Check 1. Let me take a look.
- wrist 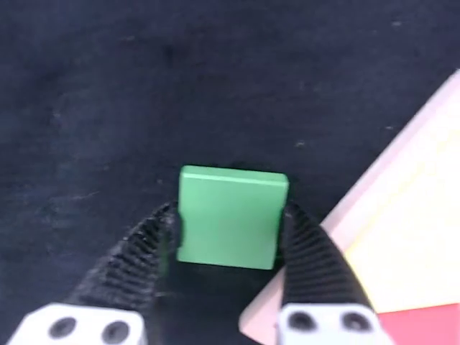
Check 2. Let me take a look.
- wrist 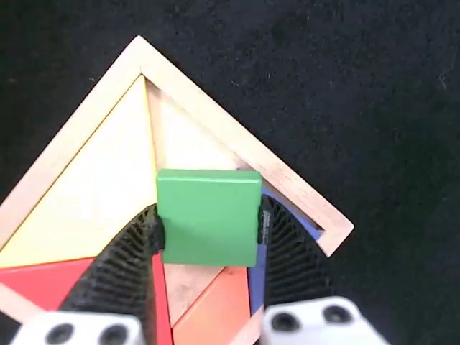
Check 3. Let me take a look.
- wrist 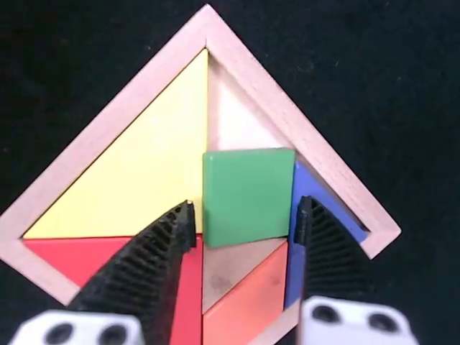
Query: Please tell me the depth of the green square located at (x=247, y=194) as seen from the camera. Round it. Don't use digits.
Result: thirteen centimetres
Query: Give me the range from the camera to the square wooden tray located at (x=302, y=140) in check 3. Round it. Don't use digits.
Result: thirteen centimetres
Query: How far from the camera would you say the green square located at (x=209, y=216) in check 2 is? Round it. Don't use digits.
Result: twelve centimetres
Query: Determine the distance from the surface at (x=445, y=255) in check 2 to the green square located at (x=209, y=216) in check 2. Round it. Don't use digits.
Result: thirteen centimetres
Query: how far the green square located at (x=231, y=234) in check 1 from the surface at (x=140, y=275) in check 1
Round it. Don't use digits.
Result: four centimetres
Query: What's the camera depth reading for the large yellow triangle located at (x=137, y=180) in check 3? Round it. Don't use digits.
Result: thirteen centimetres
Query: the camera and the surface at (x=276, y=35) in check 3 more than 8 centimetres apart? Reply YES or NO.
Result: YES
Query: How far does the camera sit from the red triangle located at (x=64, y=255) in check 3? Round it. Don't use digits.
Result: thirteen centimetres
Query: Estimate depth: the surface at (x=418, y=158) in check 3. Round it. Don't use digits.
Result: fourteen centimetres
